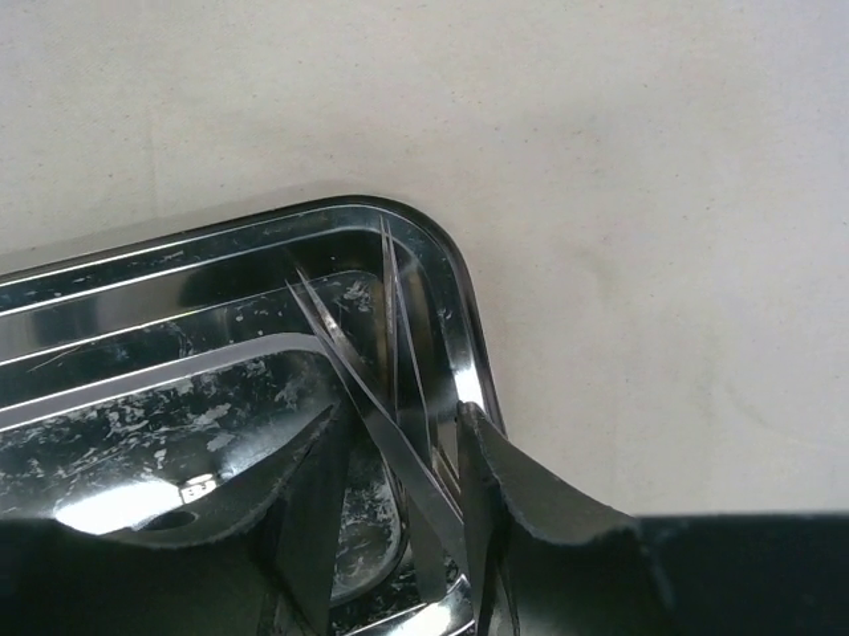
How far ahead of the fingertips is the small shiny rectangular steel tray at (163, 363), measured along the gripper's pointing direction in cm?

0.9 centimetres

How far do I shift left or right to line up with the small shiny rectangular steel tray in cm?

6.8 centimetres to the left

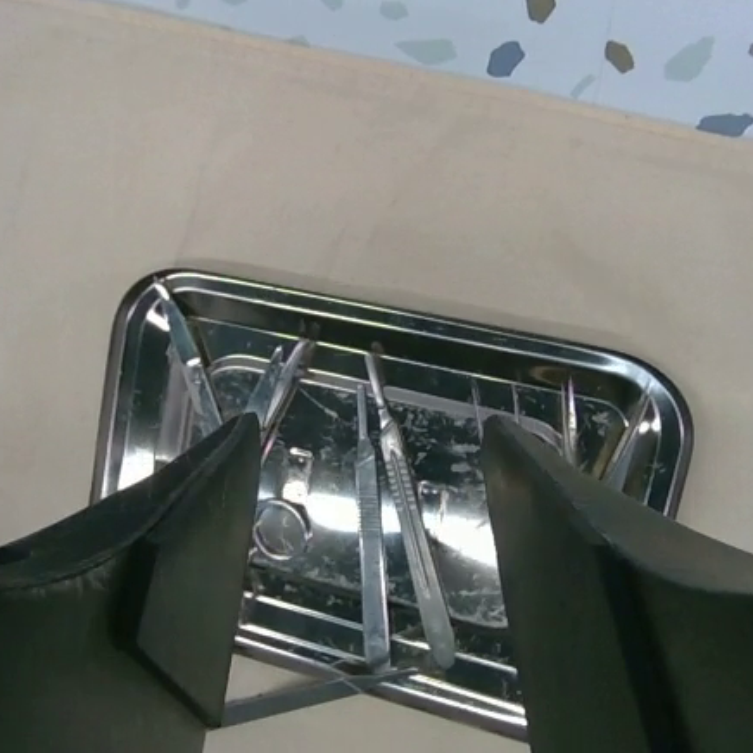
How far ahead of the fingertips is the tray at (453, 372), measured along the gripper's pointing direction in cm?

9.0 centimetres

How far do I shift left or right to line up with the tray in cm?

3.3 centimetres to the right

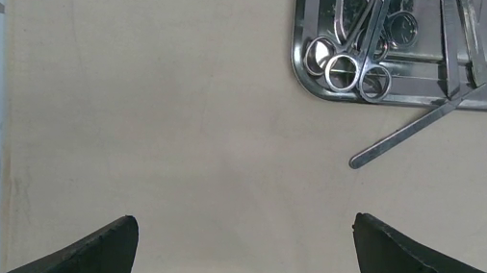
How far ahead of the fingertips is the scissors at (360, 54), measured along the gripper's pointing direction in cm?

16.3 centimetres

How far do I shift left or right to line up with the tray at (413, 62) in cm?

12.5 centimetres to the right

